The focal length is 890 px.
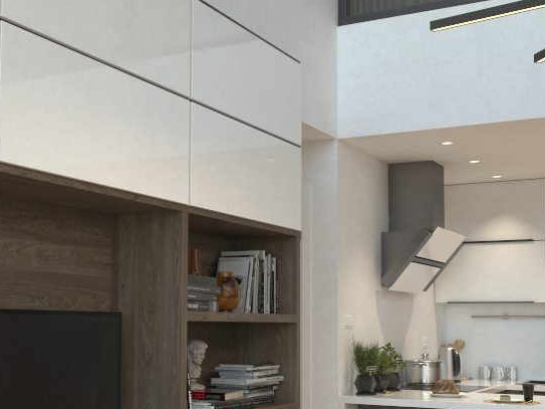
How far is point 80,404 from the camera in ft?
9.42

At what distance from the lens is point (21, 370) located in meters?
2.62

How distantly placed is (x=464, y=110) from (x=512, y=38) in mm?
458

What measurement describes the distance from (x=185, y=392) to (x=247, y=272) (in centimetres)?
83

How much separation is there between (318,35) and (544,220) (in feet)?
8.74

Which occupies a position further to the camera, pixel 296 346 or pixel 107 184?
pixel 296 346

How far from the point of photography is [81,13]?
2692 millimetres

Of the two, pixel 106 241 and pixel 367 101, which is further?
pixel 367 101

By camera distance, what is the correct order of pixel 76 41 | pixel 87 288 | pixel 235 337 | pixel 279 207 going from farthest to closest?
pixel 235 337 > pixel 279 207 > pixel 87 288 > pixel 76 41

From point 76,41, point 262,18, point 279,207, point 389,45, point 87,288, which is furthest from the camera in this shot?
point 389,45

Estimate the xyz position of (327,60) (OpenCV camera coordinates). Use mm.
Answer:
(326, -857, 5435)

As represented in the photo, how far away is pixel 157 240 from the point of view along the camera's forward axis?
127 inches

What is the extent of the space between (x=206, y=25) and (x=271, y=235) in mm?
1084

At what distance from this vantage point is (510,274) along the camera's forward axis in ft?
23.0

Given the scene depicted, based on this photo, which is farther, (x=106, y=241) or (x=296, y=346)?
(x=296, y=346)

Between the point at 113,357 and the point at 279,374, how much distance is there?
1172 millimetres

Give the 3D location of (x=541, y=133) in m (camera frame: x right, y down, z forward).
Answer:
(1.57, -0.41, 5.40)

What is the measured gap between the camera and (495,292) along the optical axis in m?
7.05

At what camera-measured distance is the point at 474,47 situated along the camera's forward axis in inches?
205

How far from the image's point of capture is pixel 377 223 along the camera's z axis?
611cm

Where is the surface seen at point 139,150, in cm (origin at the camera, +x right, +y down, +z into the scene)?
(-44, -18, 293)

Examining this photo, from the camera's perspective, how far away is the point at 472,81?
5191 millimetres

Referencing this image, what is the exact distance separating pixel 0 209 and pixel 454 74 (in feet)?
10.5
